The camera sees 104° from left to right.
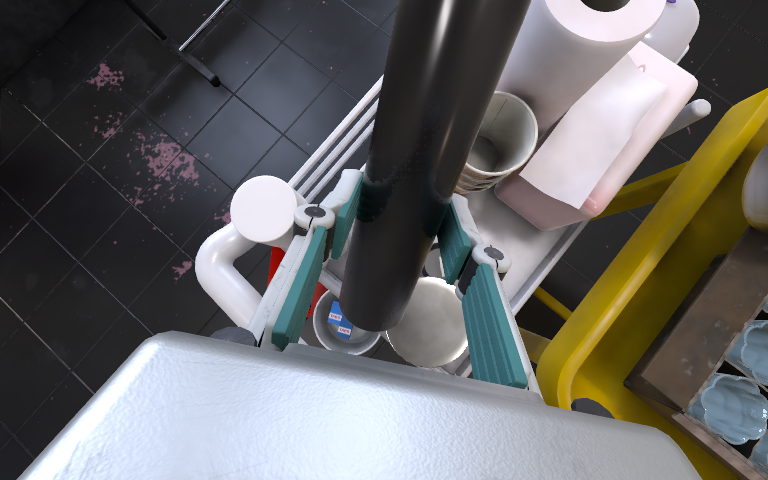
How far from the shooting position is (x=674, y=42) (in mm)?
368

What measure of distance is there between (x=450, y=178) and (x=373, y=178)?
37 millimetres

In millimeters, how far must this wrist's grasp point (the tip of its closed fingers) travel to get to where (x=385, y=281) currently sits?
41

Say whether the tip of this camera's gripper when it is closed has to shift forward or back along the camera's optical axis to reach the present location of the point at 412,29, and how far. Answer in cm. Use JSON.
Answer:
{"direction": "back", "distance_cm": 5.9}

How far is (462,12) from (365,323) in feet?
0.562

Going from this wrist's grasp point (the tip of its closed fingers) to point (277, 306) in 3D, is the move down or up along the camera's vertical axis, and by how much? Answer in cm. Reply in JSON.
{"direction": "down", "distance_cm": 3.3}

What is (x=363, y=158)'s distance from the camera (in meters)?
1.161

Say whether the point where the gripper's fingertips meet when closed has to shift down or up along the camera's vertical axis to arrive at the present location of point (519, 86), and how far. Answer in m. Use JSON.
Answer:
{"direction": "up", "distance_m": 0.116}

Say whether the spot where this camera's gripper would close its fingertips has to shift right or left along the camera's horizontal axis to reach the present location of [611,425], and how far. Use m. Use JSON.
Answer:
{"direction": "right", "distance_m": 0.031}

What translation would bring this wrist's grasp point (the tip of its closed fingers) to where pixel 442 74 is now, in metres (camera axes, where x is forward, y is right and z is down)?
(-0.057, 0.013, -0.047)

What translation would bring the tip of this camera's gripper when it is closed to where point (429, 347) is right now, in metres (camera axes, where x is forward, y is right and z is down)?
(0.112, 0.033, 0.115)

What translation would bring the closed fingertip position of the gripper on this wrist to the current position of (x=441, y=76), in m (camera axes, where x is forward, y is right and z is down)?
(-0.057, 0.012, -0.047)

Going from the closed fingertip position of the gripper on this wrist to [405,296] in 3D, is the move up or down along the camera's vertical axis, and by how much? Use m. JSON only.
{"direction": "down", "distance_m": 0.051}

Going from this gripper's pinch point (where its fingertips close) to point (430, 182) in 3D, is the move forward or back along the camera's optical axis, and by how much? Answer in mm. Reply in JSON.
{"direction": "back", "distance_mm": 30}

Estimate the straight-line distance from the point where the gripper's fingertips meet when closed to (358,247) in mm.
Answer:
31

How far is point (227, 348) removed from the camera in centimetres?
5.0

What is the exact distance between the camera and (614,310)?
0.948 ft

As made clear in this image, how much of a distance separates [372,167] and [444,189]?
37mm

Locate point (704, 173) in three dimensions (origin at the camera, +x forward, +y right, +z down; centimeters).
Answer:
(30.7, 32.4, -6.7)

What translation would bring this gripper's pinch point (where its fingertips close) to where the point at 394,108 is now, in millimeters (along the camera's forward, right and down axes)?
(-43, -5, -41)
